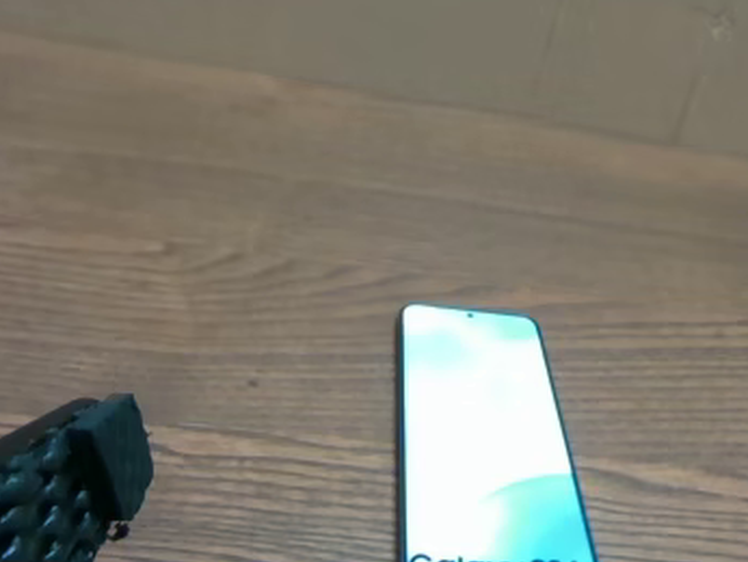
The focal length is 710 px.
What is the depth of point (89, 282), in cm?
33.9
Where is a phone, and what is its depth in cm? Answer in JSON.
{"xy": [491, 511], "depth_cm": 27.3}
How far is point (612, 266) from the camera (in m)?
0.451
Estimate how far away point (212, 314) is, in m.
0.339
